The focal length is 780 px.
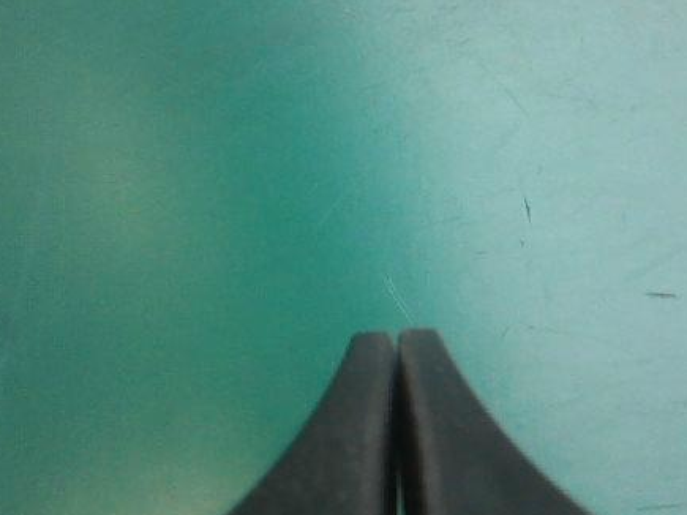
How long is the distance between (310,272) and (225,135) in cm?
6.9

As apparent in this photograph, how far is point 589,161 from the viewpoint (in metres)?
0.28

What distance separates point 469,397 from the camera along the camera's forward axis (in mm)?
96

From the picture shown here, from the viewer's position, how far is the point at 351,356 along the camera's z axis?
0.11 meters

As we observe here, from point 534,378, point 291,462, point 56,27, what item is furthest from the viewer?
point 56,27

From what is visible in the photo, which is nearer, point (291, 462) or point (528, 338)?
point (291, 462)

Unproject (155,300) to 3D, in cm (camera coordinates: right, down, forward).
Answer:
(-6.8, 1.5, 29.2)

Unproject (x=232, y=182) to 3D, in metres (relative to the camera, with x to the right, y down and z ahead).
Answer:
(-0.042, -0.029, 0.301)

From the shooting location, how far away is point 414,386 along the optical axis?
9.8 cm

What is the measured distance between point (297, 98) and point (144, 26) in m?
0.08

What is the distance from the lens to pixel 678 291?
255 millimetres

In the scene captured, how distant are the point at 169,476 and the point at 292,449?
0.20 meters

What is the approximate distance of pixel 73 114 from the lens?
0.33 meters

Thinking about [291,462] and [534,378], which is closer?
[291,462]

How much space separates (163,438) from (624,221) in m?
0.17

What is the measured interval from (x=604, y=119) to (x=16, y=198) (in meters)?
0.23

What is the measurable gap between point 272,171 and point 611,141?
4.99 inches

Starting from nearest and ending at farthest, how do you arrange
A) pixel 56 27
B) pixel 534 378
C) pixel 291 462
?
pixel 291 462 → pixel 534 378 → pixel 56 27

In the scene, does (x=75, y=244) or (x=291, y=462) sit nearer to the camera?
(x=291, y=462)

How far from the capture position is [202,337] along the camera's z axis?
0.933 ft

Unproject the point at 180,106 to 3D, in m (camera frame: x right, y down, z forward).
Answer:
(-0.066, -0.061, 0.317)

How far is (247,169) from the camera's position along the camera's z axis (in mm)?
302

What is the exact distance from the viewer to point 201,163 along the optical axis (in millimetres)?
307
